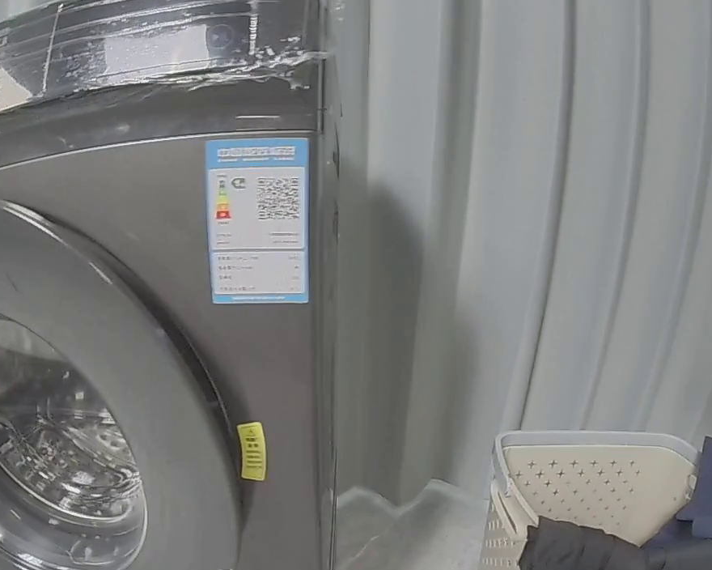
Given the spot at (120, 200) and the spot at (674, 268), the farther one from the lens is the spot at (674, 268).
Given the spot at (48, 549) and the spot at (133, 325), the farther one from the lens is the spot at (48, 549).
Given the spot at (375, 135) and the spot at (293, 338), the farther one from the lens is the spot at (375, 135).
Given the spot at (645, 136) and the small yellow tag located at (249, 451), the farther one from the lens is the spot at (645, 136).
The printed label located at (254, 218) lies at roughly 11.3in from the camera.
The direct distance between the spot at (674, 268) and the printed label located at (254, 218) works out to 38.1in.
